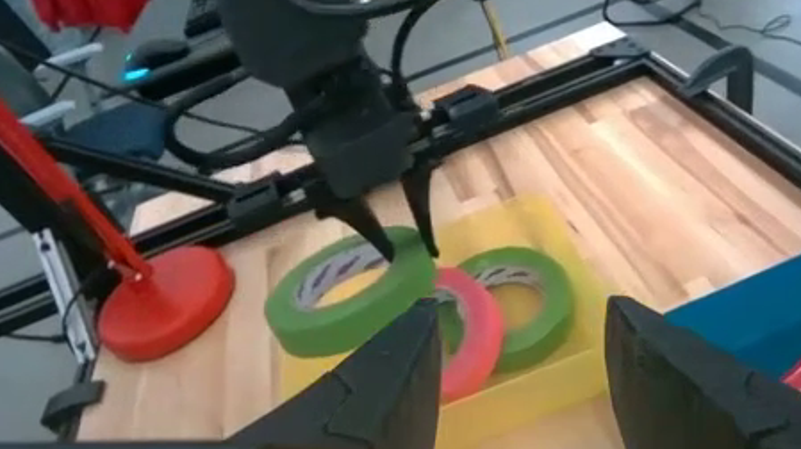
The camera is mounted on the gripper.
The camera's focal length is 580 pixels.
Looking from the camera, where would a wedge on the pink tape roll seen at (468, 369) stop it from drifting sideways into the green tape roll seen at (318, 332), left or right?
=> Left
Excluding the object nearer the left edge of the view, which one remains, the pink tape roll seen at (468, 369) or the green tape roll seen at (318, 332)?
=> The pink tape roll
